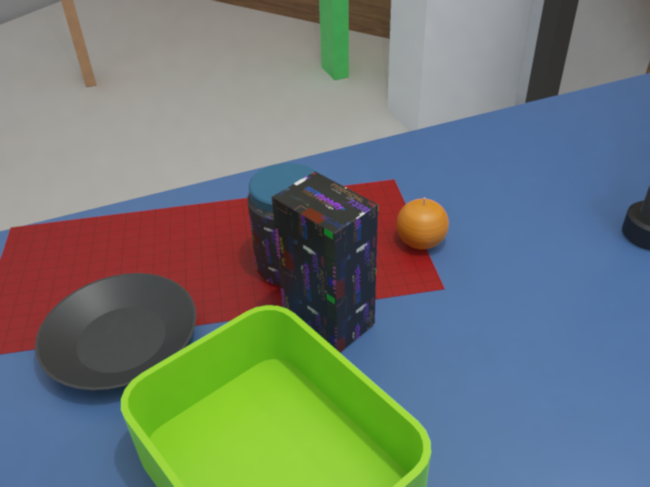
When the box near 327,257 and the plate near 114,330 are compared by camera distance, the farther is the plate.
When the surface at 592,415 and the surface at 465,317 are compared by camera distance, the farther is the surface at 465,317.
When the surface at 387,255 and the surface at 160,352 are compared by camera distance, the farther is the surface at 387,255.
